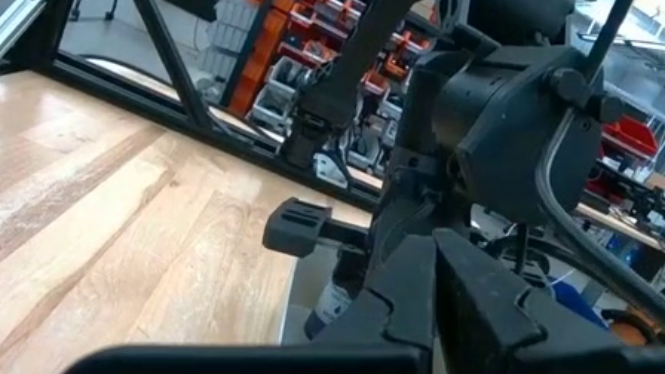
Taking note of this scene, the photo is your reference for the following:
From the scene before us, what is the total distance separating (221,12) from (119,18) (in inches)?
80.37

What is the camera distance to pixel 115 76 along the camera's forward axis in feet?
2.284

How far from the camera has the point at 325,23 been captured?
2.342 metres

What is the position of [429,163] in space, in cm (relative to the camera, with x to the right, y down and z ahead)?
(5.6, -1.3, 26.9)

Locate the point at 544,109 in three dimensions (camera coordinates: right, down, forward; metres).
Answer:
(0.088, -0.033, 0.190)

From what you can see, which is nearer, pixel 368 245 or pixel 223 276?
pixel 368 245

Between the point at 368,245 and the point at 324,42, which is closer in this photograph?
the point at 368,245

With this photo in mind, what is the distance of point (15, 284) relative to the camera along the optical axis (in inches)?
13.00

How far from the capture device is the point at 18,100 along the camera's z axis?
561mm

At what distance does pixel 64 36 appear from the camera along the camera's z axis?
70.2 cm

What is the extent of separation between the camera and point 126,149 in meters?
0.568

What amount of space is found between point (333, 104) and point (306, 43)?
6.144 feet

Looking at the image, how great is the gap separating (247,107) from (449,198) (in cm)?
241.5

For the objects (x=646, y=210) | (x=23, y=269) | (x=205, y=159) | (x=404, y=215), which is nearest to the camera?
(x=404, y=215)

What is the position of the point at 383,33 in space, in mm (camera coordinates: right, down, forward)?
(60, -179, 547)

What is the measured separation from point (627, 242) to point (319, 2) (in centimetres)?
229.8

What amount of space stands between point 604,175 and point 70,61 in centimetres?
377.4

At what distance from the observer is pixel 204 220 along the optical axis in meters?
0.500

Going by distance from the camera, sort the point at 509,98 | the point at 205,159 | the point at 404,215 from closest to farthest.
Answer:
the point at 509,98
the point at 404,215
the point at 205,159

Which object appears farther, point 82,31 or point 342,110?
point 82,31

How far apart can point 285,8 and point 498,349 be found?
254.0cm

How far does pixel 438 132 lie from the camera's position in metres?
0.238

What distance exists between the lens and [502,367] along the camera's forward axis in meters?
0.060
